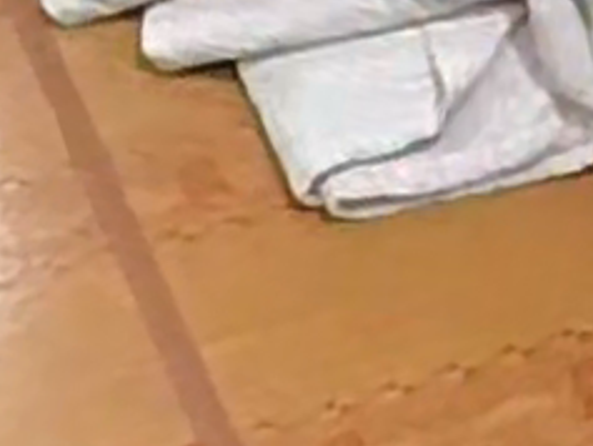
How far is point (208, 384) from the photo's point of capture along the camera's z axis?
1.17 metres

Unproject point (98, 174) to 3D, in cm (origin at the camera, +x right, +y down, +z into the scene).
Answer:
(-15.6, -3.9, 129.4)

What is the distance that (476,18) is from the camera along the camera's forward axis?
50.73 inches

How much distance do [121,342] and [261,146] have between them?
205 millimetres

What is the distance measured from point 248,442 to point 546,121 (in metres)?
0.35

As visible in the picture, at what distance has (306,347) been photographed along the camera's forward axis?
119.4 centimetres

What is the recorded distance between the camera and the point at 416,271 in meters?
1.24

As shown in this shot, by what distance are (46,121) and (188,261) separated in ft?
0.60

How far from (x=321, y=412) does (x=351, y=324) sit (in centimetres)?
8.1

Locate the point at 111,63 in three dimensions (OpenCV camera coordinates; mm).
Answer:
(-154, -132, 1350)

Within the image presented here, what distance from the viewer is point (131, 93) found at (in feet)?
4.37

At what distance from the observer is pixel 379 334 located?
120.3cm

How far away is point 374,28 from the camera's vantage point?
1.30 metres

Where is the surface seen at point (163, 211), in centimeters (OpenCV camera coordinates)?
(-10.3, -0.9, 127.0)

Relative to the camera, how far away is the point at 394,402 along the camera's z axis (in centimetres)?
115.4

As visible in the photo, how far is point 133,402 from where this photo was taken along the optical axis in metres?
1.16

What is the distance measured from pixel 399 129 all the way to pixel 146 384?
28.8 cm

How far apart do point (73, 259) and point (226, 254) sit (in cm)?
11.6
